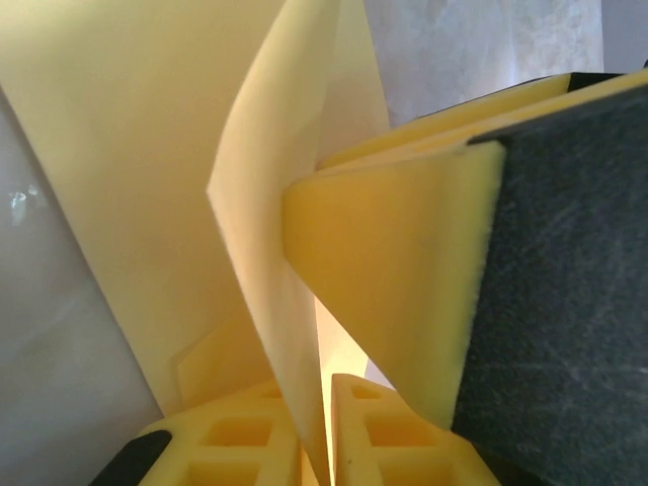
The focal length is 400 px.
the point at 339,136 observed depth = 0.11 metres.
the point at 505,77 or the point at 277,433 farther away = The point at 505,77.
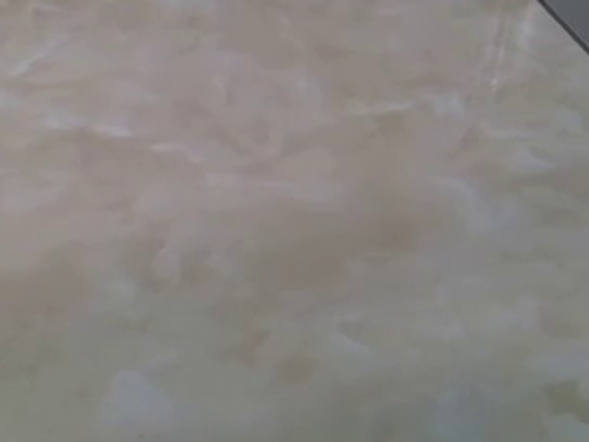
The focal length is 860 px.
the point at 544,42 observed depth = 0.34 metres.
the point at 237,345 or the point at 438,178 farther away = The point at 438,178.
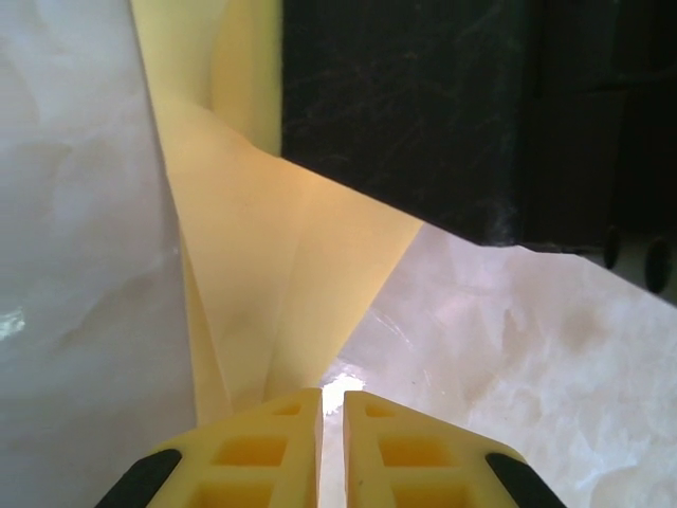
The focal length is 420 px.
the point at 436,285 observed depth = 0.13 metres.
the point at 490,454 or the point at 546,419 farther away = The point at 546,419.
